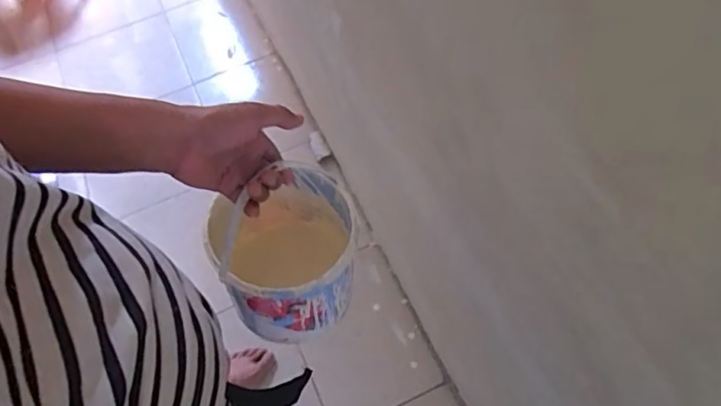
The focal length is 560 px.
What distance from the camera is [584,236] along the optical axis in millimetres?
448

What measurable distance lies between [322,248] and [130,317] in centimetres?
50.2

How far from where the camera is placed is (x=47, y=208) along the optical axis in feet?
1.108

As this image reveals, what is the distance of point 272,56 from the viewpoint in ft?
6.483

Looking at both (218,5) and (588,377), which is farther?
(218,5)

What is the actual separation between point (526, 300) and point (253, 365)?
837mm

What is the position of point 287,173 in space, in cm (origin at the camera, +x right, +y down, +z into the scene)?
(-7.6, -3.0, 58.2)

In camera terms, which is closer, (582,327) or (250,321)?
(582,327)

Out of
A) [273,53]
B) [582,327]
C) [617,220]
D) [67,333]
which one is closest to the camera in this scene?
[67,333]

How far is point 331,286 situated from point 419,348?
2.384 feet

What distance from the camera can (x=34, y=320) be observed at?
0.964 ft

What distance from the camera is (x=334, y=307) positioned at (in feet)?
2.422

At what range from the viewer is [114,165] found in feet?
1.593

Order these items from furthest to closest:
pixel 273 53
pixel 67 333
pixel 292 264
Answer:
pixel 273 53 > pixel 292 264 > pixel 67 333

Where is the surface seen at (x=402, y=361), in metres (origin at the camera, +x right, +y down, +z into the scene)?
(0.097, 0.368, 1.306)

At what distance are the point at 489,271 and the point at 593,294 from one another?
0.227 metres

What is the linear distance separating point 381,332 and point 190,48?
5.150 feet

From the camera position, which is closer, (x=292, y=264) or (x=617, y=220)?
(x=617, y=220)

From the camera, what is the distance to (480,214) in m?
0.664

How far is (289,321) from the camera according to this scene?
693 mm

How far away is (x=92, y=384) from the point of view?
298 mm

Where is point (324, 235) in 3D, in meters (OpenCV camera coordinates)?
(-0.054, 0.048, 0.832)

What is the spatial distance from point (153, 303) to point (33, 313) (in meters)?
0.075
